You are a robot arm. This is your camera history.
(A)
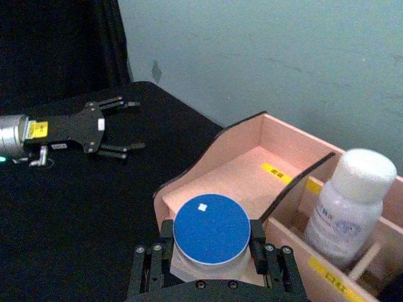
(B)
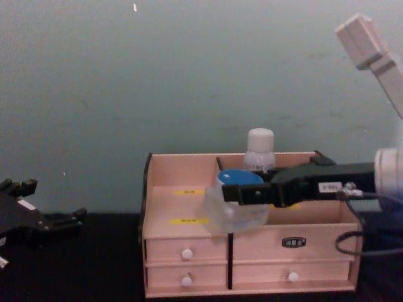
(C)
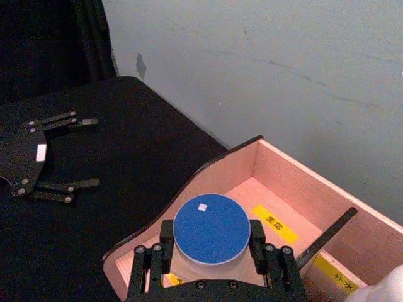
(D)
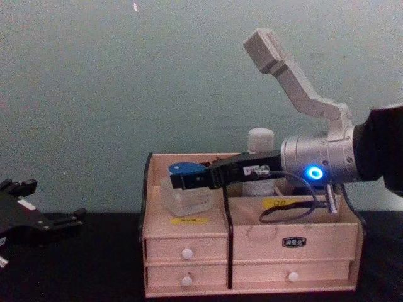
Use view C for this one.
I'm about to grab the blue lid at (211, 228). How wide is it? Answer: 4.6 cm
